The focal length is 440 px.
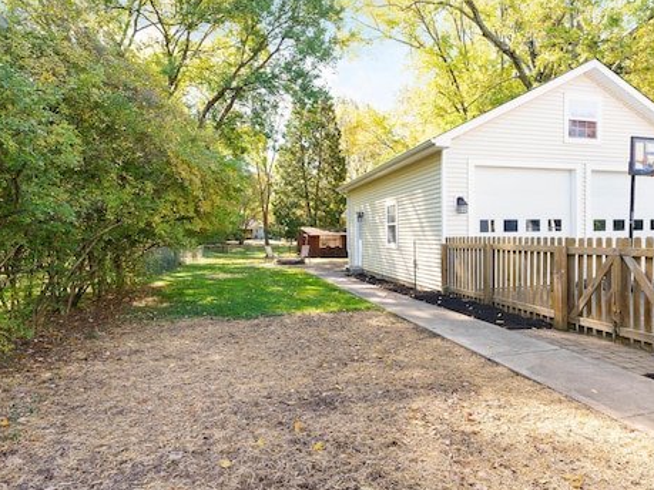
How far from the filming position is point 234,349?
548 cm

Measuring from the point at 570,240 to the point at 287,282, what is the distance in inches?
321

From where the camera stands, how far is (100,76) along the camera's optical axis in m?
5.47

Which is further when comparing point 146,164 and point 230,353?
point 146,164

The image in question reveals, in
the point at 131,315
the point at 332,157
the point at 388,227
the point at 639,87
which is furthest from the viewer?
the point at 332,157

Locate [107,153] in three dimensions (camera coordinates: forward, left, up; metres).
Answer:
(5.95, 2.74, 1.15)

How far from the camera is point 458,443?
276cm

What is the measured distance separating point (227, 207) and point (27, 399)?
223 inches

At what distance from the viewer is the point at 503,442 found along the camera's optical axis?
2.74 metres

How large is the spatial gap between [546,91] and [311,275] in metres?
8.78

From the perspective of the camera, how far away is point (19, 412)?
3747 mm

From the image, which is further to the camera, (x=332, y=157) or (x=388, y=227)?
(x=332, y=157)

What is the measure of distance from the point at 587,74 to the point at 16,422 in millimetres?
11897

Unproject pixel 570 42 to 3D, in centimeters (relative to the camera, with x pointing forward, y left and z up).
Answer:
(1673, -968, 803)

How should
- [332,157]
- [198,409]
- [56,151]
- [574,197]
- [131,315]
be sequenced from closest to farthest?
[198,409] → [56,151] → [131,315] → [574,197] → [332,157]

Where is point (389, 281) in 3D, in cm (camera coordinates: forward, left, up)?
(1282, -188, -108)

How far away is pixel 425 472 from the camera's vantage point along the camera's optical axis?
2.44 metres

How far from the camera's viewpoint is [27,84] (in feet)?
13.1

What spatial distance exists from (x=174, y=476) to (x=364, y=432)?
119 centimetres

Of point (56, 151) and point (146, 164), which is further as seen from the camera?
point (146, 164)

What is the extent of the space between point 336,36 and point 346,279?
1001cm

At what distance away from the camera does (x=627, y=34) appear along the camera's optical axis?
51.4 feet

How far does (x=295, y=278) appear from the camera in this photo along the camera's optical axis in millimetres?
13785
